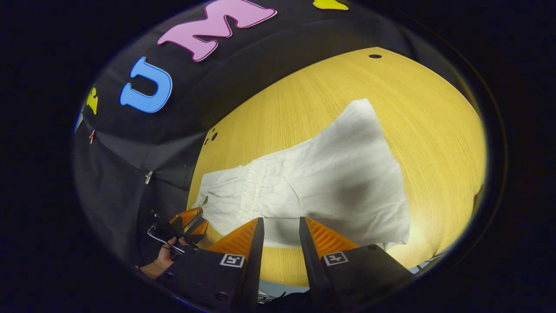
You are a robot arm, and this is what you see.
What's the camera's distance to the surface at (228, 241) in cm?

8.8

Using depth, how far is the surface at (187, 190) from the surface at (246, 83) in cm?

91.8

Let me check the distance from the surface at (228, 241) to the surface at (171, 170). Measure in cm.

96.8

which is deeper the surface at (171, 170) or the surface at (246, 83)

surface at (171, 170)

Check which of the surface at (187, 190) and the surface at (386, 95) is farther from the camera.

surface at (187, 190)

By how much does the camera's distance to the surface at (169, 176) exceed its distance to the surface at (345, 71) in cm?

40.3

how far apart the surface at (345, 71) and the surface at (169, 176)
Measure in cm.

117.8

